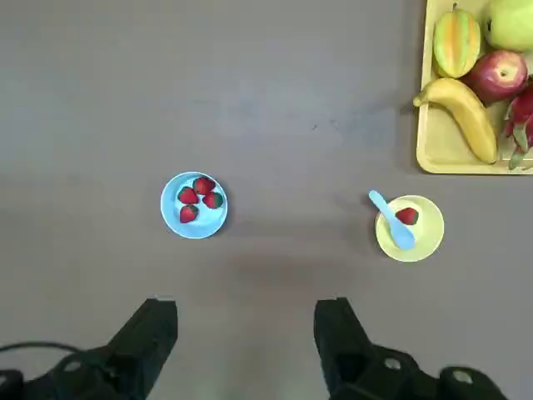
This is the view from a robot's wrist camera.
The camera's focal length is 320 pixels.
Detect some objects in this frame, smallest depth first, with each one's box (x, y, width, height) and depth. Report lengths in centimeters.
- red apple: [462, 50, 66, 56]; 49.6 cm
- striped yellow melon: [434, 8, 47, 70]; 50.4 cm
- yellow banana: [413, 78, 84, 85]; 52.8 cm
- red strawberry: [396, 208, 23, 17]; 57.0 cm
- red strawberry: [193, 177, 23, 18]; 57.3 cm
- red strawberry: [202, 192, 21, 17]; 57.3 cm
- blue spoon: [369, 190, 46, 60]; 57.4 cm
- yellow bowl: [376, 195, 68, 67]; 57.8 cm
- yellow tray: [416, 0, 117, 175]; 58.1 cm
- red strawberry: [177, 187, 22, 17]; 58.2 cm
- red strawberry: [180, 205, 18, 18]; 58.6 cm
- blue bowl: [161, 172, 67, 67]; 60.1 cm

